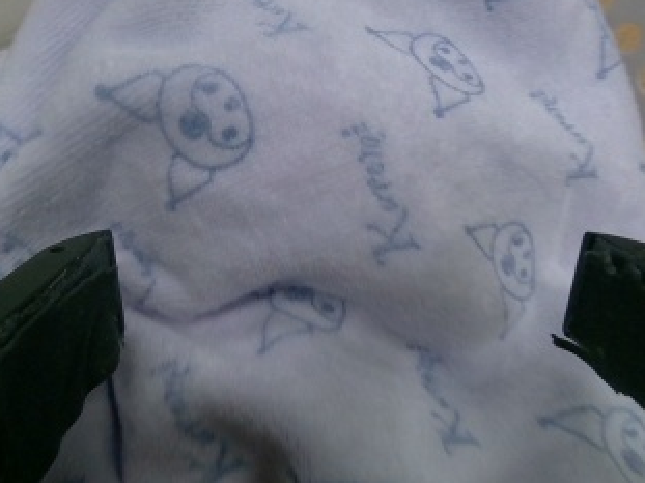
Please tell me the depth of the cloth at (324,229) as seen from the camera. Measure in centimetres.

8.9 cm

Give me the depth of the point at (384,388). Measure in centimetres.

9.6 cm

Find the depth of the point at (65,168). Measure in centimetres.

8.9 cm

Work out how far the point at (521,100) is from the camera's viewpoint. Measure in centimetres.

11.1 cm

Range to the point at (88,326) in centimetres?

7.1 cm

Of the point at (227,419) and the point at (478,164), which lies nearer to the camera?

The point at (227,419)

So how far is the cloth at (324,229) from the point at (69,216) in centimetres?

5.2 cm

